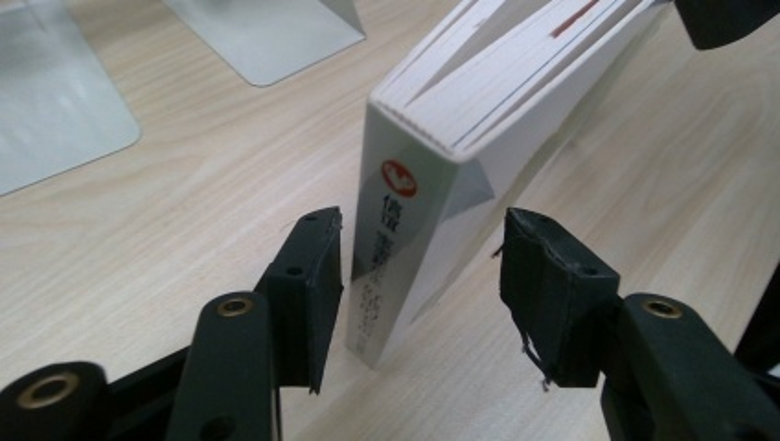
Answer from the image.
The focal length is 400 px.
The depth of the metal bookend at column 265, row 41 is 250 millimetres.
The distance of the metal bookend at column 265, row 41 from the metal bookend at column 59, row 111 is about 117 millimetres.
